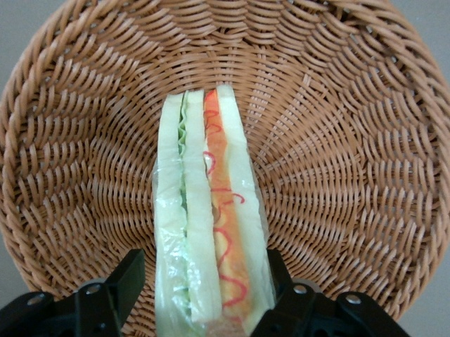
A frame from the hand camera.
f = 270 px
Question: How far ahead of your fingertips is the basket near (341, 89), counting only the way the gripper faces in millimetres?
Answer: 46 mm.

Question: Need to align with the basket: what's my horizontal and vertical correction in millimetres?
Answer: 93 mm to the right / 105 mm up.

